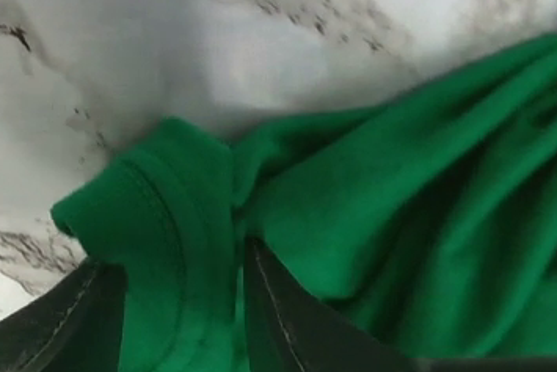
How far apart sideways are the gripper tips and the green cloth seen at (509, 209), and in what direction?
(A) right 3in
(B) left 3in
(A)
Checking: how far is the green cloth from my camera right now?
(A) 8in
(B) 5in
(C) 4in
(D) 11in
(B)
